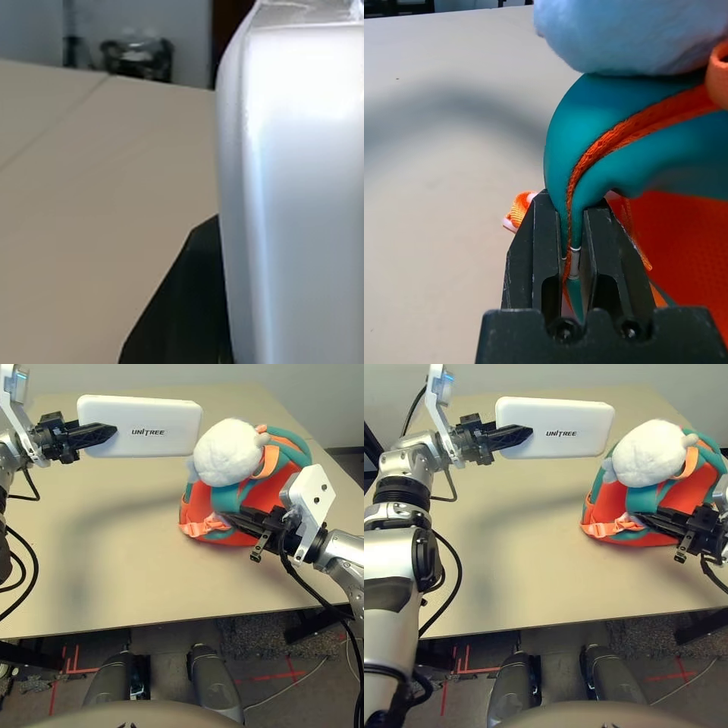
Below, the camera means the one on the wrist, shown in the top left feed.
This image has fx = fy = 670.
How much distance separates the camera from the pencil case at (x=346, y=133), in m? ~0.076 m
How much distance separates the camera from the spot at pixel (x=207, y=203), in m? ~0.627 m
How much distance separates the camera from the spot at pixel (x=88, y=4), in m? ~2.636 m
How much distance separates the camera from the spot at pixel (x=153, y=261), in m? ~0.552 m
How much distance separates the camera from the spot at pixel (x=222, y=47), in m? ~2.542 m
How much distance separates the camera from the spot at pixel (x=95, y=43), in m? ~2.709 m
